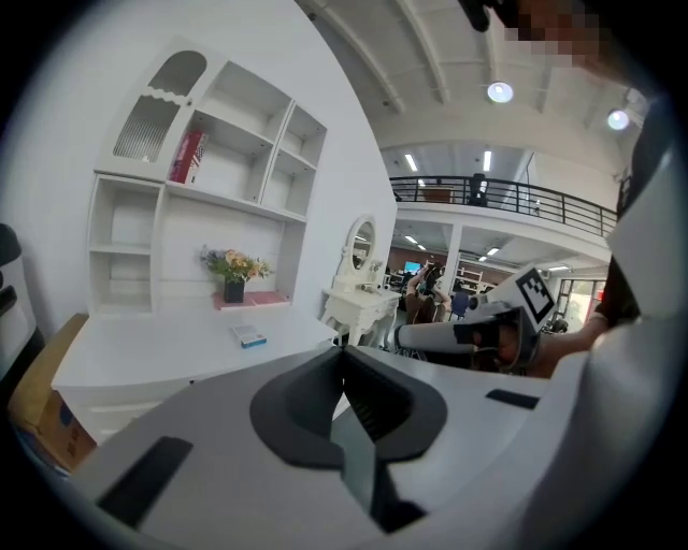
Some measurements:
Of the two, the surface at (290,307) and the small blue-and-white box @ (251,336), the farther is the surface at (290,307).
Along the camera's viewing axis, the surface at (410,248) is two hundred seventeen inches out.
For the surface at (235,193) versus the surface at (233,270), the deeper object is the surface at (235,193).
Looking through the camera, the surface at (225,197) is about twenty-two inches away.
Comparing the surface at (283,277) with the surface at (237,178), the nearer to the camera is the surface at (237,178).
In the real scene, the surface at (283,277) and the small blue-and-white box @ (251,336) are separated by twenty-two inches, point to point.
The estimated distance from the surface at (290,307) to the surface at (233,270) is sixteen inches.
